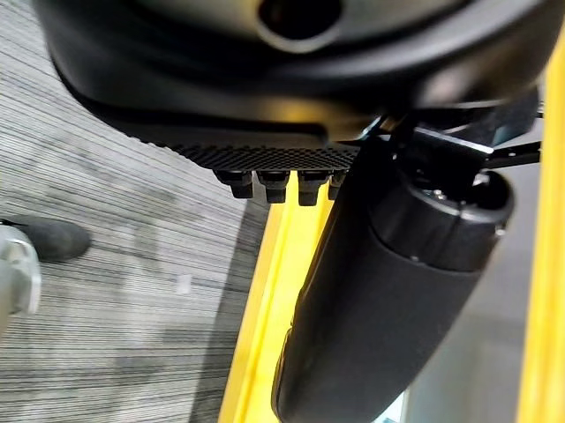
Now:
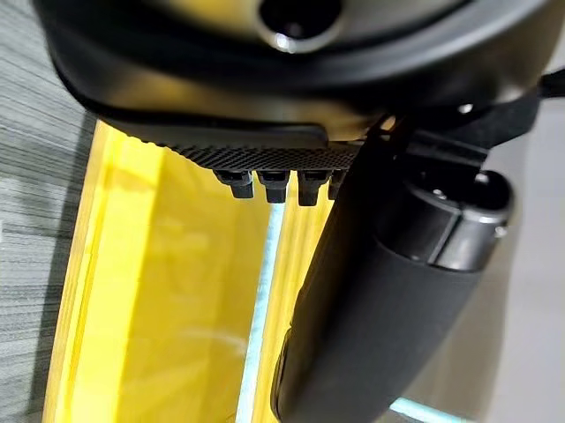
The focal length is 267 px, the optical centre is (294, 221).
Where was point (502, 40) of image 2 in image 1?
on the gripper
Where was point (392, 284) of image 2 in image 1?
on the gripper
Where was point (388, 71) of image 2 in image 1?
on the gripper
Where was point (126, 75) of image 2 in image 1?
on the gripper
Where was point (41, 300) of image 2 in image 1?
[207, 345]
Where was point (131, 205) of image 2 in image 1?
[293, 266]
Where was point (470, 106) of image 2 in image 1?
on the gripper
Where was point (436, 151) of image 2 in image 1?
on the gripper
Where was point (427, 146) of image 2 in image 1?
on the gripper
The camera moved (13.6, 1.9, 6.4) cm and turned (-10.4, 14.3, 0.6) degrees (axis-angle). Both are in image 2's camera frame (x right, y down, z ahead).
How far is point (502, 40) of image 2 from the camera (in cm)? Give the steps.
Match in image 1: it moves with the camera, so can't triangulate
Depth by eye ≈ 4.0 cm
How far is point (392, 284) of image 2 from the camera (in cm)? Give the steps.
Match in image 1: it moves with the camera, so can't triangulate
Depth by eye ≈ 6.3 cm
